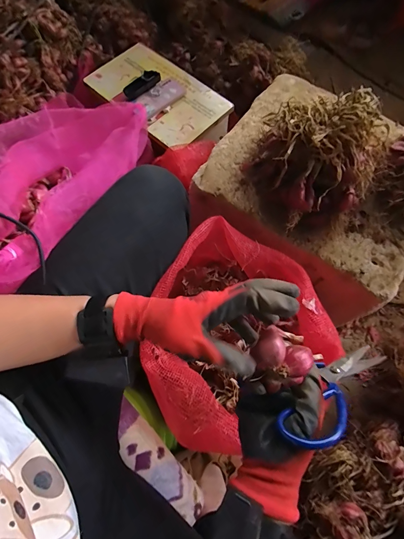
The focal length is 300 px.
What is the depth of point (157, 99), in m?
0.82
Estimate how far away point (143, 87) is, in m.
0.81
